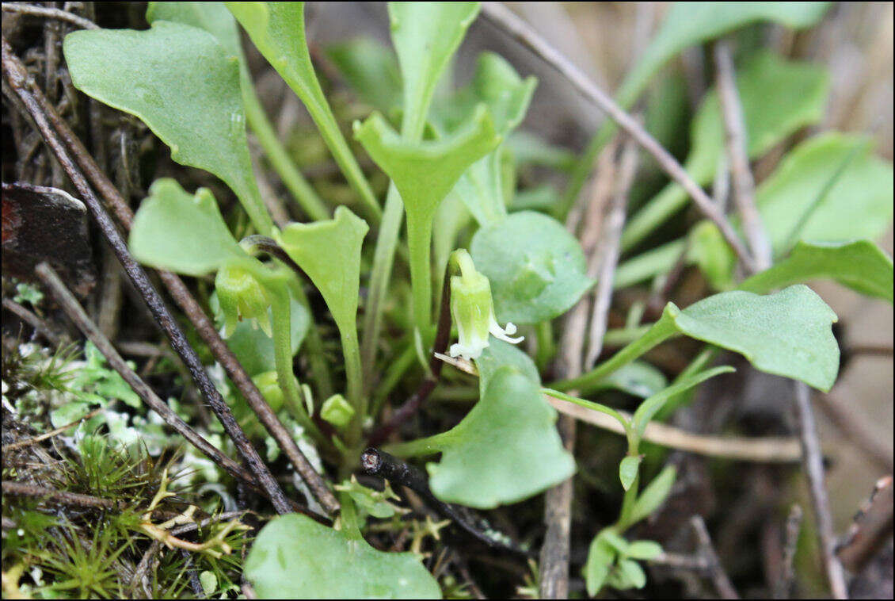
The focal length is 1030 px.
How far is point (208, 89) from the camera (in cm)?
8.3
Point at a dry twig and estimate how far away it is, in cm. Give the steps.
Position in the image: (695, 441)
Endpoints: (548, 401), (798, 458)
Apparent span = √((798 - 548)² + (458 - 401)²) = 256 px
Real span ≈ 2.6 cm
Distance from the camera = focal length · real span / apparent span = 1030 · 2.6 / 256 = 10.5 cm
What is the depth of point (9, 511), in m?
0.070
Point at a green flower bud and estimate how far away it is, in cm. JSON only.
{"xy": [474, 310], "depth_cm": 7.6}
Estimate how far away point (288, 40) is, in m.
0.080
